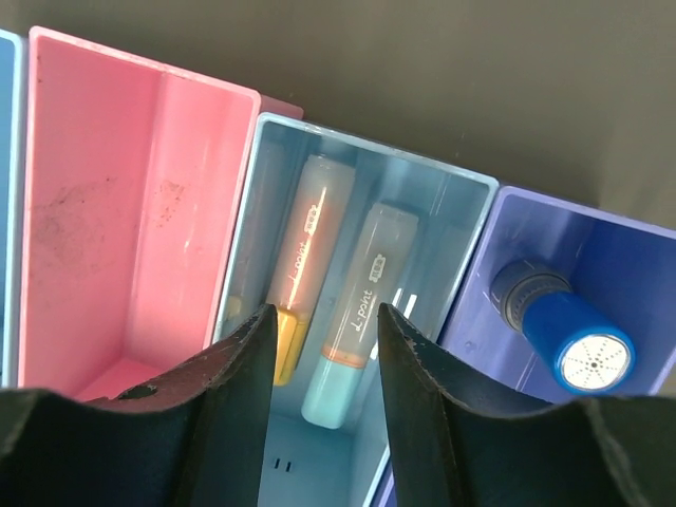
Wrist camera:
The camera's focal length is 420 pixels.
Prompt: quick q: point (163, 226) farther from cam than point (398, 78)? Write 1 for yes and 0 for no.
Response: 1

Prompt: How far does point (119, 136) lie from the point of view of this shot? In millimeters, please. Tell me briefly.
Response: Somewhere near 174 mm.

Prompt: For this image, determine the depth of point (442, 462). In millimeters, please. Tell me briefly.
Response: 62 mm or so.

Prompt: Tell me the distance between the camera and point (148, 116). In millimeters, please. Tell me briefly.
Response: Around 189 mm.

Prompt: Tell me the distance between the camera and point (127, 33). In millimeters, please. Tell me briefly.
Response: 188 mm from the camera.

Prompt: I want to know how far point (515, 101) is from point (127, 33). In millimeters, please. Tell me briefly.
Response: Straight line: 177 mm.

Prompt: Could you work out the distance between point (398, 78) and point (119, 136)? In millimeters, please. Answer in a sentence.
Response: They're about 122 mm apart.

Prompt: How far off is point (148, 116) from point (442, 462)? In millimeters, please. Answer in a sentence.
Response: I'd say 190 mm.

